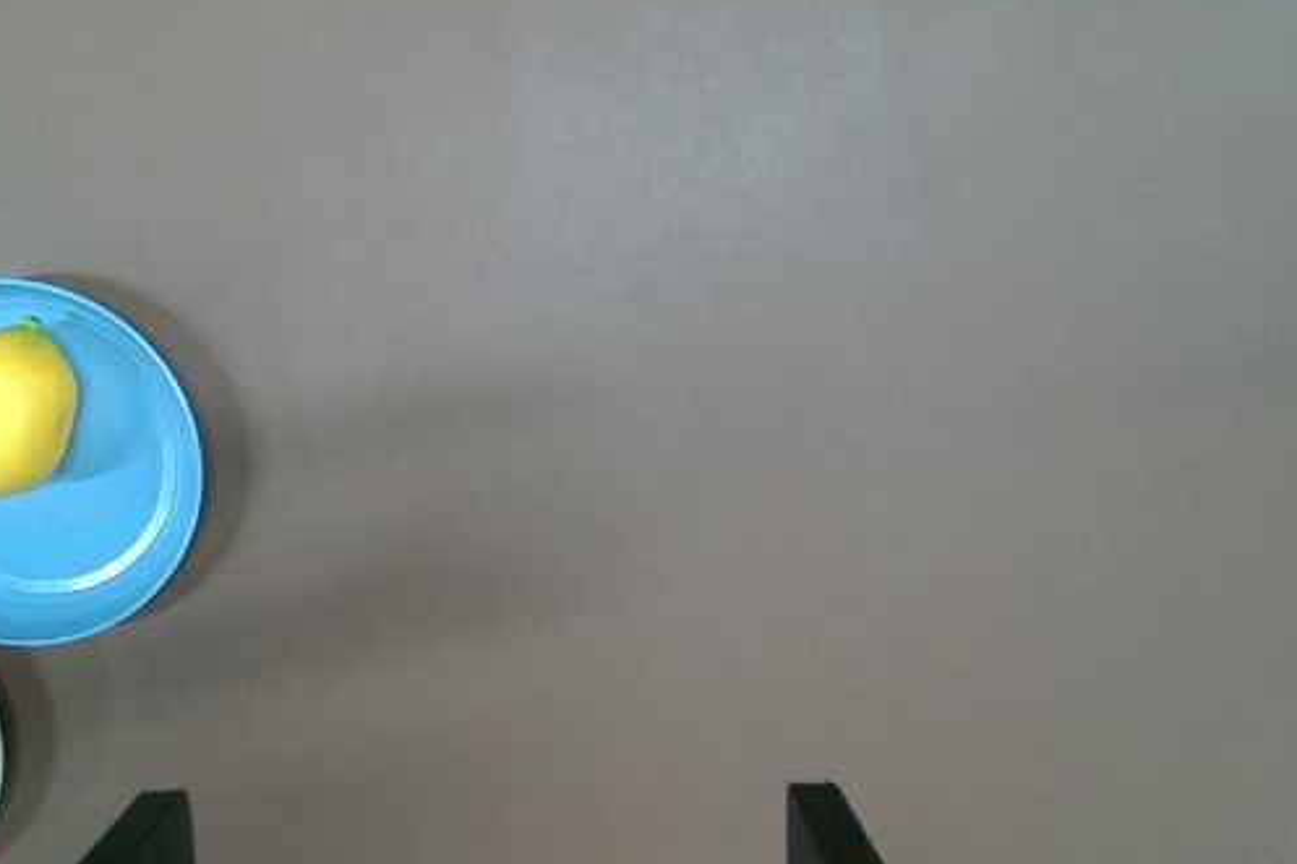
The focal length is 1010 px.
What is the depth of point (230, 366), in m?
0.551
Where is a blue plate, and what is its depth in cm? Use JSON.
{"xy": [45, 565], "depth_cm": 55.8}
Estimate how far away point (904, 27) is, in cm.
52.9
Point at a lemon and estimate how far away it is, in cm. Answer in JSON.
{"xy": [6, 413], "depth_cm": 48.8}
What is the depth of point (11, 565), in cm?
55.8
